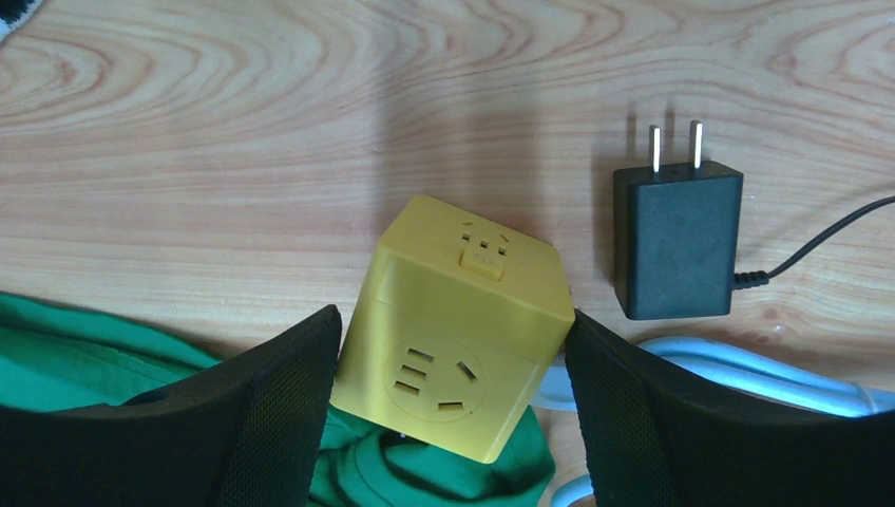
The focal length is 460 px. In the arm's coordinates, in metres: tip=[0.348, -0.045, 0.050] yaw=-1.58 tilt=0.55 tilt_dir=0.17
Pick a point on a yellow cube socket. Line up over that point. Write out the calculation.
Yellow cube socket: at (456, 329)
Going straight down, the gripper lands at: (453, 314)
Error right in the image ≈ 0.004 m
Error up in the image ≈ 0.007 m, ignoring height (the point only appears below the landing spot because of the viewpoint)
Image right, in the arm's axes = (cos(yaw), sin(yaw)) = (cos(-1.58), sin(-1.58)) = (-0.009, -1.000)
Image up, in the arm's axes = (-sin(yaw), cos(yaw)) = (1.000, -0.009)
Move = error right × image right + error up × image up = 0.004 × (-0.009, -1.000) + 0.007 × (1.000, -0.009) = (0.007, -0.004) m
New position = tip + move = (0.348, -0.045) + (0.007, -0.004) = (0.355, -0.049) m
Length of the move = √(0.007² + (-0.004)²) = 0.008 m
Lined up to begin with (within 0.02 m)? 0.008 < 0.02, so yes
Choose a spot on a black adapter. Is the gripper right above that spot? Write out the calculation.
Black adapter: at (675, 241)
Going straight down, the gripper lands at: (453, 314)
Error right in the image ≈ 0.070 m
Error up in the image ≈ 0.025 m
Image right, in the arm's axes = (cos(yaw), sin(yaw)) = (cos(-1.58), sin(-1.58)) = (-0.009, -1.000)
Image up, in the arm's axes = (-sin(yaw), cos(yaw)) = (1.000, -0.009)
Move = error right × image right + error up × image up = 0.070 × (-0.009, -1.000) + 0.025 × (1.000, -0.009) = (0.024, -0.070) m
New position = tip + move = (0.348, -0.045) + (0.024, -0.070) = (0.372, -0.115) m
Length of the move = √(0.024² + (-0.070)²) = 0.074 m
Lined up (within 0.02 m)? 0.074 ≥ 0.02, so no
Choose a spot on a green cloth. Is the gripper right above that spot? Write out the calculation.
Green cloth: at (64, 350)
Going straight down, the gripper lands at: (453, 314)
Error right in the image ≈ -0.189 m
Error up in the image ≈ -0.047 m
Image right, in the arm's axes = (cos(yaw), sin(yaw)) = (cos(-1.58), sin(-1.58)) = (-0.009, -1.000)
Image up, in the arm's axes = (-sin(yaw), cos(yaw)) = (1.000, -0.009)
Move = error right × image right + error up × image up = -0.189 × (-0.009, -1.000) + (-0.047) × (1.000, -0.009) = (-0.045, 0.189) m
New position = tip + move = (0.348, -0.045) + (-0.045, 0.189) = (0.303, 0.144) m
Length of the move = √((-0.045)² + 0.189²) = 0.194 m
Lined up (within 0.02 m)? 0.194 ≥ 0.02, so no
